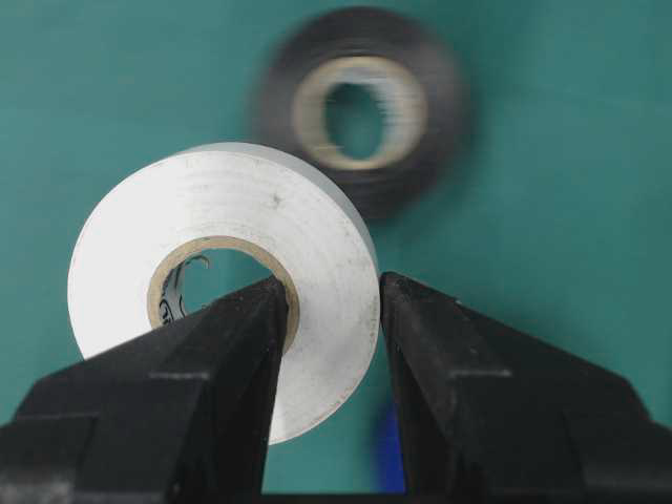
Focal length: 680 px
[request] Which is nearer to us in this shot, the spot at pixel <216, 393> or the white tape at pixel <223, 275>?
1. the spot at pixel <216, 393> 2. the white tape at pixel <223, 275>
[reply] 1
